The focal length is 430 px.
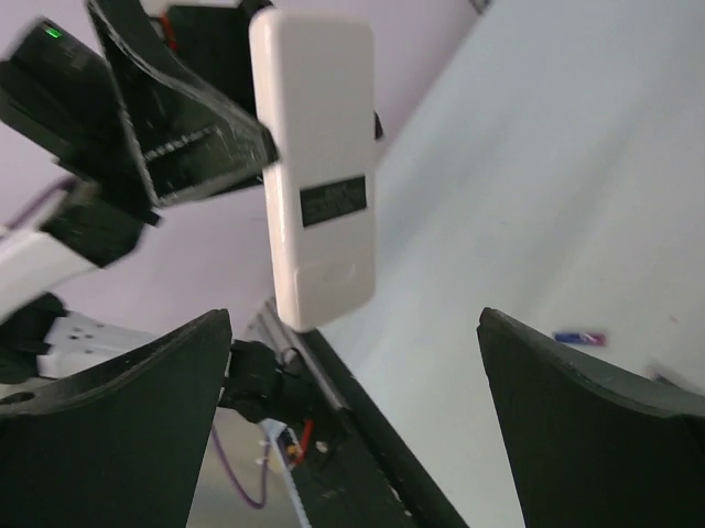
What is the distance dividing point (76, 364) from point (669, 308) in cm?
57.0

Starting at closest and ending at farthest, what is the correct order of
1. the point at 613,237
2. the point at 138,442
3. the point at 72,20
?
the point at 138,442
the point at 613,237
the point at 72,20

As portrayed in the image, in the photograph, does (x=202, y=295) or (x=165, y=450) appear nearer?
(x=165, y=450)

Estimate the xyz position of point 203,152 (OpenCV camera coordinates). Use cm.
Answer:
(-7.0, -5.2, 19.5)

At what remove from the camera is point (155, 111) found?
207 mm

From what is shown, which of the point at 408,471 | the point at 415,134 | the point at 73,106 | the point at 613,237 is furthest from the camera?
the point at 415,134

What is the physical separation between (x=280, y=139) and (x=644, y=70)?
499 millimetres

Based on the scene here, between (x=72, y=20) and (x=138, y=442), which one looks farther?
(x=72, y=20)

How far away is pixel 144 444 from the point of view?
9.0cm

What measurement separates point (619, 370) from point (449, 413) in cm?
38.9

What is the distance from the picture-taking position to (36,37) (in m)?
0.240

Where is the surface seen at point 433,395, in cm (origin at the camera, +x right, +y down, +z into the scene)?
(8.5, 14.3, 47.8)

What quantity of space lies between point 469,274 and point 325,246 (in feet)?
1.199

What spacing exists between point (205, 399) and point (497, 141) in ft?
1.895

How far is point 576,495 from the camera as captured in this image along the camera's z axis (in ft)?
0.276

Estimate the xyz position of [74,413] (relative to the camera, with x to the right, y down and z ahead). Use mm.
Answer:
(-45, 23, 68)

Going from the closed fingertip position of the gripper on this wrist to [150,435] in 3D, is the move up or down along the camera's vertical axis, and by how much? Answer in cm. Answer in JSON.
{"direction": "down", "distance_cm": 2.0}

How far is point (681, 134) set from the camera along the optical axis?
409 mm

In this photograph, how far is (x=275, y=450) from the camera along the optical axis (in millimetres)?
628

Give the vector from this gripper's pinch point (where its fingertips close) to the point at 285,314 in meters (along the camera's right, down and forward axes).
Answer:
(-0.031, 0.004, 0.043)

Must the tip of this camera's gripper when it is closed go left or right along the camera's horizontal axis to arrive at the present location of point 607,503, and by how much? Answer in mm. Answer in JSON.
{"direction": "right", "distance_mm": 45}

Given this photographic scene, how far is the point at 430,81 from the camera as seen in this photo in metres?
0.873

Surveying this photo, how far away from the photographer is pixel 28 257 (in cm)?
32.9

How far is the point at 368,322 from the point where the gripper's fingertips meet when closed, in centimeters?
47.8

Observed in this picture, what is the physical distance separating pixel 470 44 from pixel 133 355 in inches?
33.67

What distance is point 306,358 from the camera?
0.685 m

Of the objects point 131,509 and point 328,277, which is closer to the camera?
point 131,509
